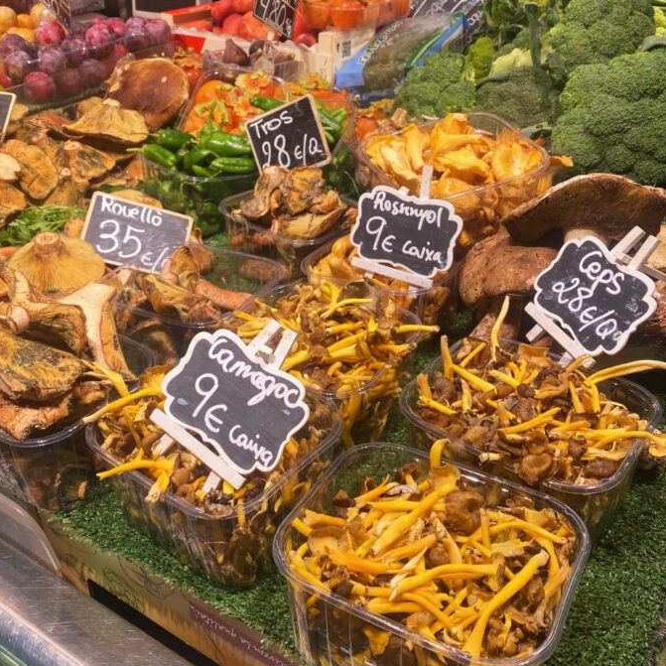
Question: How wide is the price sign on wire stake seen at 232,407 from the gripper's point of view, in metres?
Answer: 0.101 metres

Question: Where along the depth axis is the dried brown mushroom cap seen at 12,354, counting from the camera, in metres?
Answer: 0.797 metres

